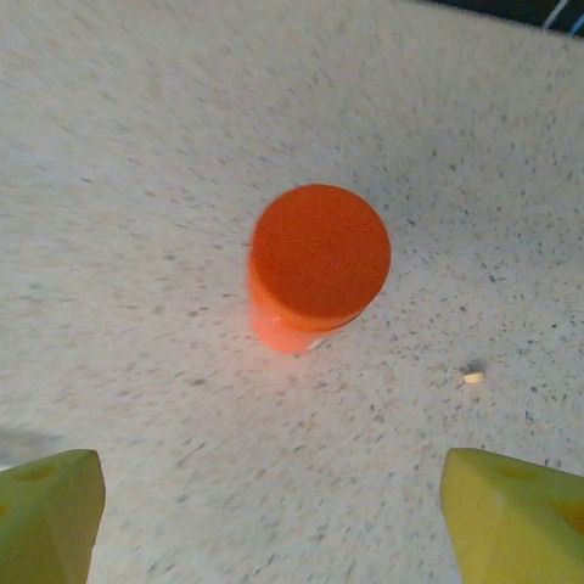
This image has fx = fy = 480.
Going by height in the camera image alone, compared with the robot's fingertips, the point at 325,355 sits higher.
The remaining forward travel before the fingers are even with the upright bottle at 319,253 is 0.089 m.
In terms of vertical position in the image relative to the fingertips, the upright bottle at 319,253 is further up.
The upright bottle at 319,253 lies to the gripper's right.
